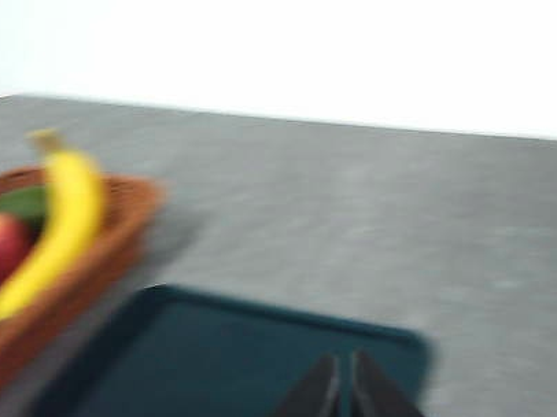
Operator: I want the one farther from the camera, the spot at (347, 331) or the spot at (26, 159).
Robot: spot at (26, 159)
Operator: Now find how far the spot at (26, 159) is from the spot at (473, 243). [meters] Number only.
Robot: 0.571
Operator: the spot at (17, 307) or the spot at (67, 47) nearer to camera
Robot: spot at (17, 307)
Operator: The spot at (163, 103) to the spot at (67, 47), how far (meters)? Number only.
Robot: 0.158
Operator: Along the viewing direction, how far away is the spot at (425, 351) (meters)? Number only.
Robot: 0.450
